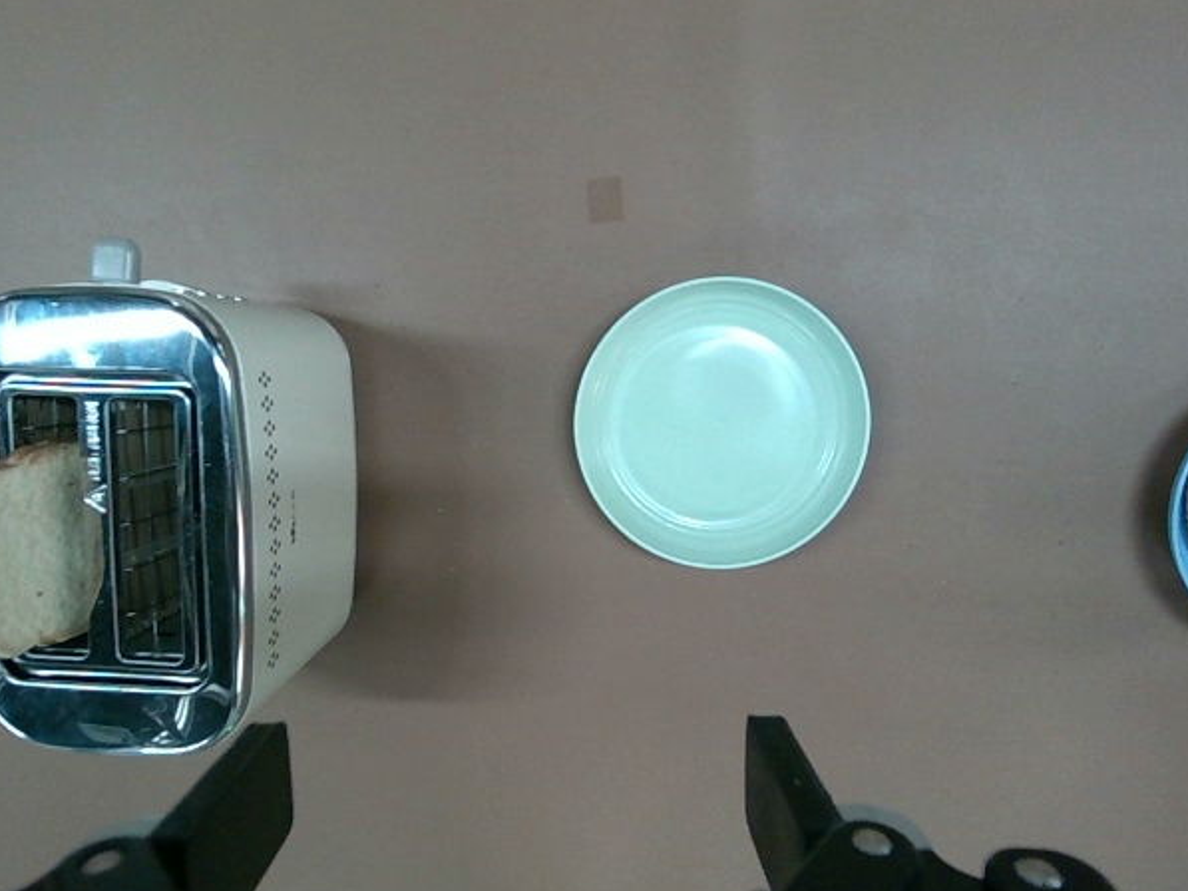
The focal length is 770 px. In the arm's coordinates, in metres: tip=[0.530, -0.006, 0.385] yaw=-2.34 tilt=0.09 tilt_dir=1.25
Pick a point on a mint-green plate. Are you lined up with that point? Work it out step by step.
Mint-green plate: at (721, 412)
Going straight down, the gripper lands at: (602, 466)
Offset right in the image: about 0.083 m
Offset up in the image: about 0.035 m
Image right, in the arm's axes = (cos(yaw), sin(yaw)) = (cos(-2.34), sin(-2.34)) = (-0.696, -0.718)
Image up, in the arm's axes = (-sin(yaw), cos(yaw)) = (0.718, -0.696)
Move = offset right * image right + offset up * image up = 0.083 * (-0.696, -0.718) + 0.035 * (0.718, -0.696) = (-0.033, -0.084) m
Target = tip + move = (0.530, -0.006) + (-0.033, -0.084) = (0.497, -0.090) m
Distance to move = sqrt((-0.033)^2 + (-0.084)^2) = 0.090 m
Lined up (within 0.02 m)? 0.090 >= 0.02, so no
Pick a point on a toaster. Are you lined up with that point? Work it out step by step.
Toaster: at (203, 402)
Going straight down, the gripper lands at: (602, 466)
Offset right in the image: about -0.189 m
Offset up in the image: about 0.059 m
Image right, in the arm's axes = (cos(yaw), sin(yaw)) = (cos(-2.34), sin(-2.34)) = (-0.696, -0.718)
Image up, in the arm's axes = (-sin(yaw), cos(yaw)) = (0.718, -0.696)
Move = offset right * image right + offset up * image up = -0.189 * (-0.696, -0.718) + 0.059 * (0.718, -0.696) = (0.174, 0.095) m
Target = tip + move = (0.530, -0.006) + (0.174, 0.095) = (0.704, 0.089) m
Distance to move = sqrt(0.174^2 + 0.095^2) = 0.198 m
Lined up (within 0.02 m)? 0.198 >= 0.02, so no
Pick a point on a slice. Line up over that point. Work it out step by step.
Slice: at (14, 537)
Going straight down, the gripper lands at: (602, 466)
Offset right in the image: about -0.279 m
Offset up in the image: about -0.005 m
Image right, in the arm's axes = (cos(yaw), sin(yaw)) = (cos(-2.34), sin(-2.34)) = (-0.696, -0.718)
Image up, in the arm's axes = (-sin(yaw), cos(yaw)) = (0.718, -0.696)
Move = offset right * image right + offset up * image up = -0.279 * (-0.696, -0.718) + (-0.005) * (0.718, -0.696) = (0.191, 0.204) m
Target = tip + move = (0.530, -0.006) + (0.191, 0.204) = (0.721, 0.198) m
Distance to move = sqrt(0.191^2 + 0.204^2) = 0.279 m
Already lined up (within 0.02 m)? 0.279 >= 0.02, so no
